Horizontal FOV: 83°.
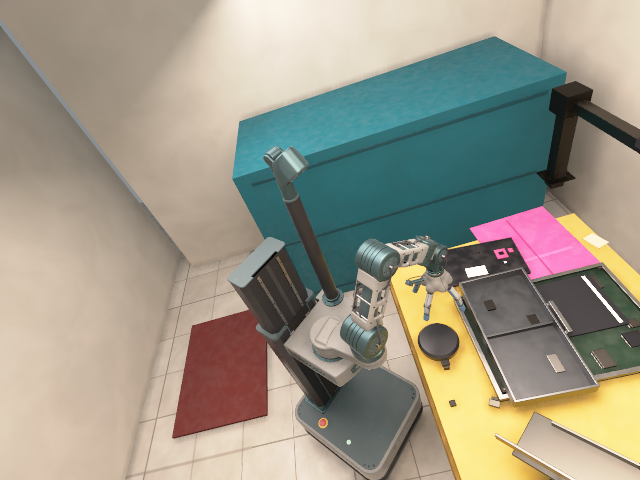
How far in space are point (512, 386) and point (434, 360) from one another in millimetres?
251

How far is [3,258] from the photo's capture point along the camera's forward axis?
1.737 m

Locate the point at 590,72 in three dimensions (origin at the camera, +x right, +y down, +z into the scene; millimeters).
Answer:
(1493, -925, 1991)

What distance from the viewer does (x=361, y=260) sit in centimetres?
98.7

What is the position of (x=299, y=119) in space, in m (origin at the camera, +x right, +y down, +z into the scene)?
(-0.123, -0.722, 2.161)

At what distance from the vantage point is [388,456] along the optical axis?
1570 millimetres

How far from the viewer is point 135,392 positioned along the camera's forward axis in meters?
2.341

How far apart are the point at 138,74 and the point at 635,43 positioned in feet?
8.543

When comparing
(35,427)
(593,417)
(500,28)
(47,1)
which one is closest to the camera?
(593,417)

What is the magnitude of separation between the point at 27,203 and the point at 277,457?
1.921 meters

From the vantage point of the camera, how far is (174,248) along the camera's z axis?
3.365 meters

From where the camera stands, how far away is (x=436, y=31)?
2201 mm

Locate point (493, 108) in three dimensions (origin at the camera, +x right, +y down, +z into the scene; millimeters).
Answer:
(854, -647, 1775)

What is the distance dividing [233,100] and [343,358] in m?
1.814

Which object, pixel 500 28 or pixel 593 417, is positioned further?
pixel 500 28

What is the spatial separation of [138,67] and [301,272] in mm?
1586

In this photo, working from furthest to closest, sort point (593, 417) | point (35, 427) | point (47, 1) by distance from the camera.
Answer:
point (47, 1)
point (35, 427)
point (593, 417)

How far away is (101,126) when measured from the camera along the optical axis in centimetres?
234.4

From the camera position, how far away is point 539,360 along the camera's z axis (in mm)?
1163

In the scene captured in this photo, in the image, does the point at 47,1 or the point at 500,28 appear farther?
the point at 500,28

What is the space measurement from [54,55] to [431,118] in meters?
2.128

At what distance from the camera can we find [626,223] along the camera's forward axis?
2.051 metres

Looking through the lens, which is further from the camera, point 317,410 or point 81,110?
point 81,110
